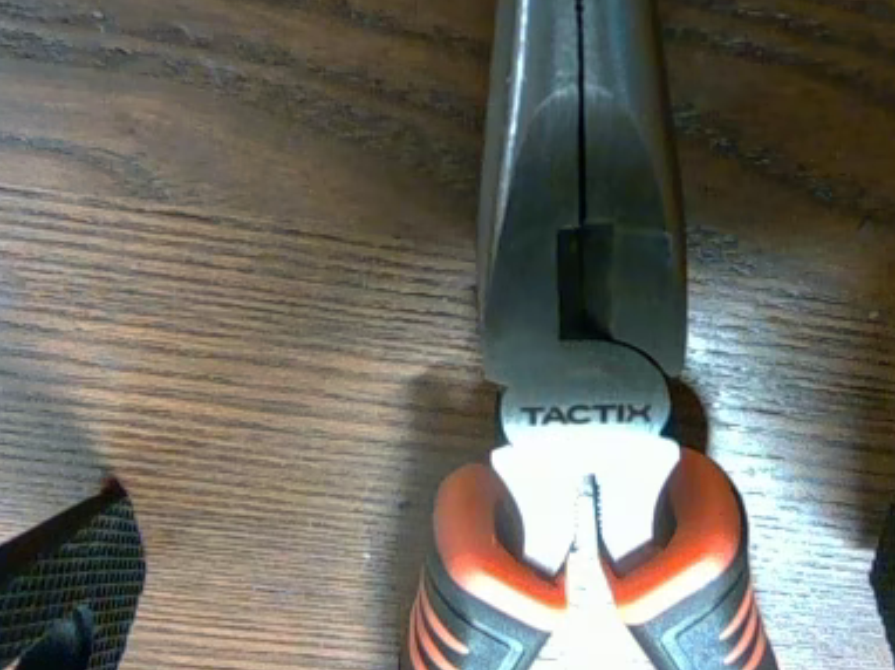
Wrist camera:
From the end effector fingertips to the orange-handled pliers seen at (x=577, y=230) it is 5 cm.
